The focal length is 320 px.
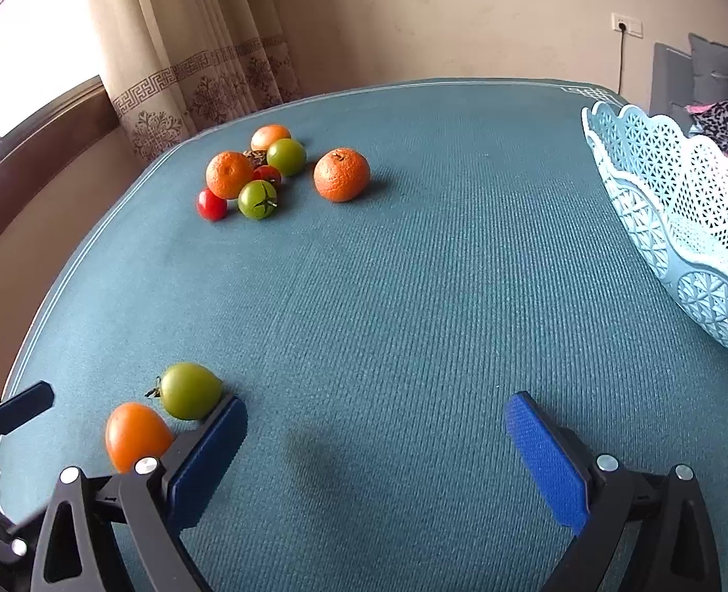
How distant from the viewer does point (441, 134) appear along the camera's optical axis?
0.854 feet

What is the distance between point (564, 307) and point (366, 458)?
0.353 feet

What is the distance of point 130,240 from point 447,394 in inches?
13.53

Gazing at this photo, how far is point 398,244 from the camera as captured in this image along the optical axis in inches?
6.88

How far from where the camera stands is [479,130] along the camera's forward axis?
9.96 inches

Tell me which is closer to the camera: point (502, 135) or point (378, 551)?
point (378, 551)

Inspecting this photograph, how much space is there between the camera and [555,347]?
0.376ft

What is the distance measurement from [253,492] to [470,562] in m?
0.087

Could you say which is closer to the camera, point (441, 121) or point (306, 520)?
point (306, 520)

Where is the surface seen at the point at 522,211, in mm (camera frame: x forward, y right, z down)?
(170, 95, -51)

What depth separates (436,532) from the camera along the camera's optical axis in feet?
0.276

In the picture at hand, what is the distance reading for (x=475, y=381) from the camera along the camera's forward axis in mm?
116

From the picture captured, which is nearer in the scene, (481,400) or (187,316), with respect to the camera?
(481,400)

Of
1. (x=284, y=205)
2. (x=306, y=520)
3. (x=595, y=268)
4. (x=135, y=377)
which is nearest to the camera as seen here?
(x=306, y=520)

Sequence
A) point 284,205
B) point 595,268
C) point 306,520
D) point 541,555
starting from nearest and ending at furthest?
point 541,555 < point 306,520 < point 595,268 < point 284,205

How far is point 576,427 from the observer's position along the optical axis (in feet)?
0.301

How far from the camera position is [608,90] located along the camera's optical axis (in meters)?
0.315

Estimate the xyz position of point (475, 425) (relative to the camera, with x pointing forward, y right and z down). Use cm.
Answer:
(10.6, 4.1, 4.8)

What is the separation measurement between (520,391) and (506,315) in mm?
36

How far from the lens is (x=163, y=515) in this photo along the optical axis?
0.050 m

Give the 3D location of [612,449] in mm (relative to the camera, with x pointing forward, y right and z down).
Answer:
(81, 92, 56)

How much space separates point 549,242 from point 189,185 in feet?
1.175

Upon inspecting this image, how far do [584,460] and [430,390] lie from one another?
6.7 centimetres
